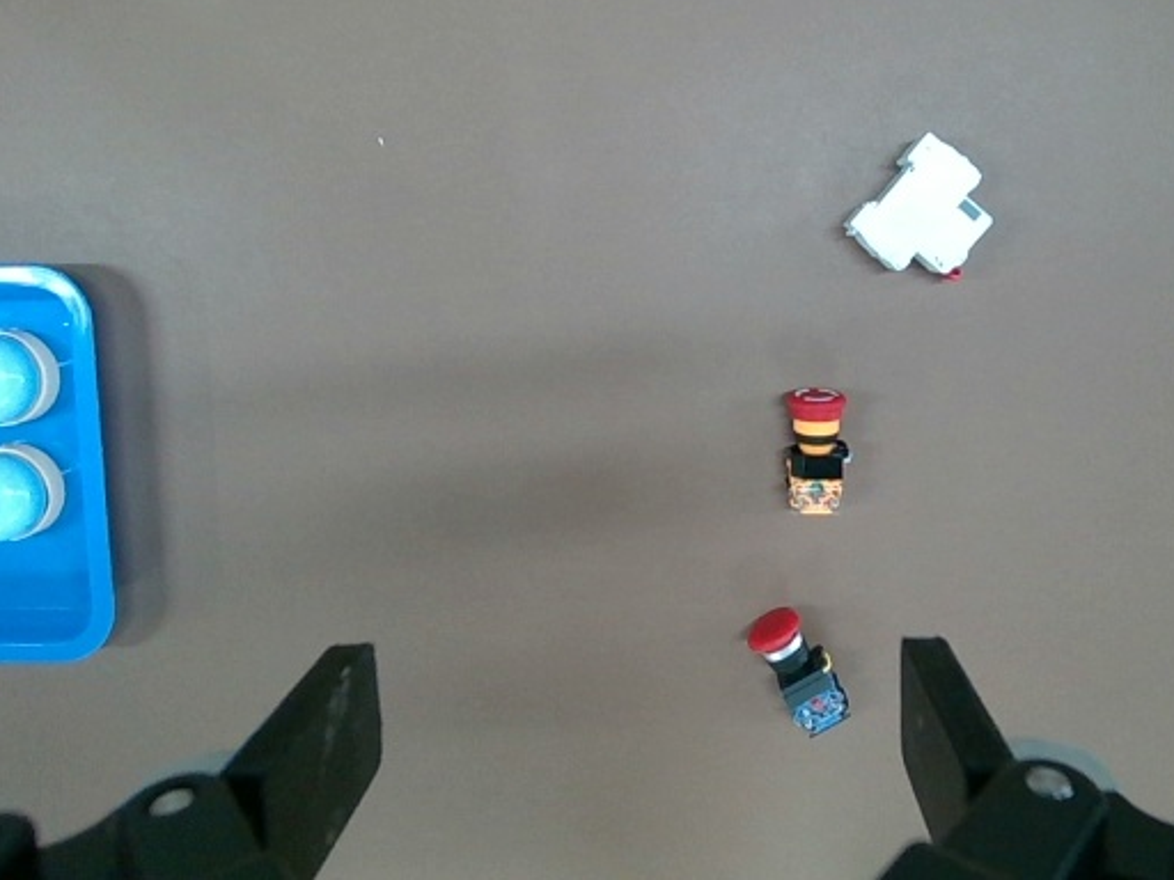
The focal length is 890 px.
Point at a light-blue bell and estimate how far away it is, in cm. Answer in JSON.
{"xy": [8, 365], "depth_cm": 55.3}
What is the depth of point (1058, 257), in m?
0.57
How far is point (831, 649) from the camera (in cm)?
60.3
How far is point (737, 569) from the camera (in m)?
0.60
